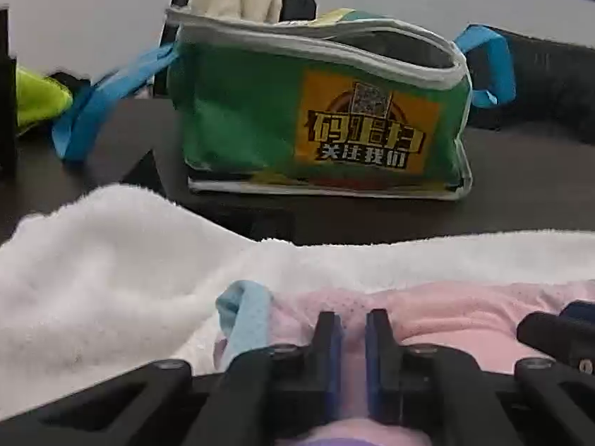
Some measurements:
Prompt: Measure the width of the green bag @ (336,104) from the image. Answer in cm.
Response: About 16.4 centimeters

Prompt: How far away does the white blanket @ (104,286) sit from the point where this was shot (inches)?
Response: About 9.0 inches

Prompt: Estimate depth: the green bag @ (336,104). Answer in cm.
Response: About 46.1 centimeters

